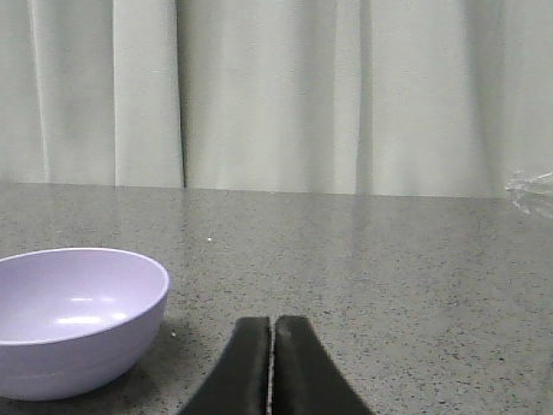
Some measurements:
The gap between the jaw tips and the pale lavender bowl at (x=49, y=324) is about 31.9 centimetres.
